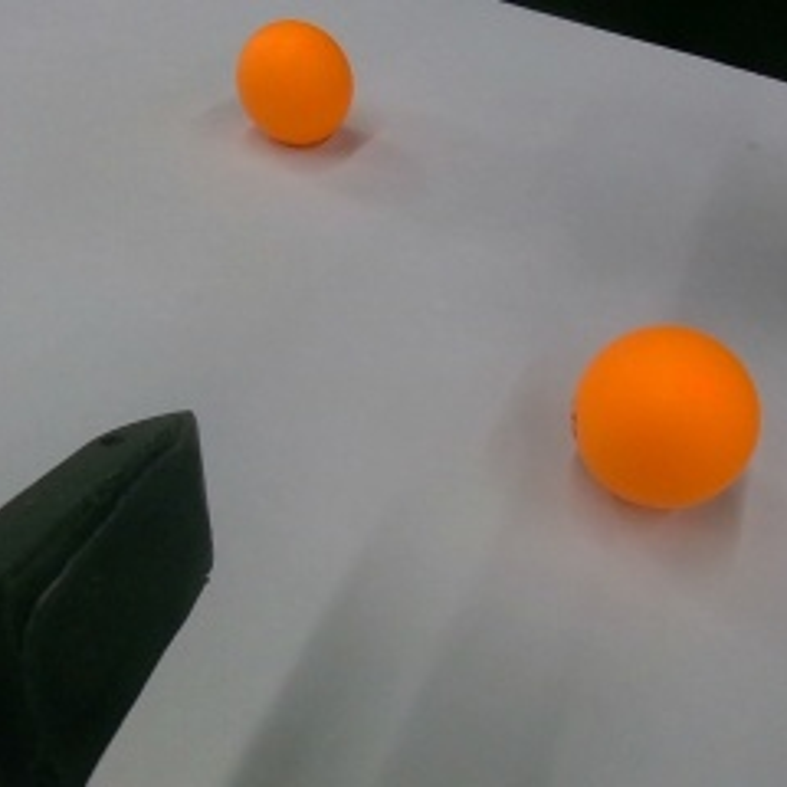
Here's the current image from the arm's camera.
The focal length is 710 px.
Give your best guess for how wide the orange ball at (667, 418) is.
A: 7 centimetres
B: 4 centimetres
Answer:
B
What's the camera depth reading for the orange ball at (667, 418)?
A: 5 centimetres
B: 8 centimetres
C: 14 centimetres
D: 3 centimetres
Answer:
C
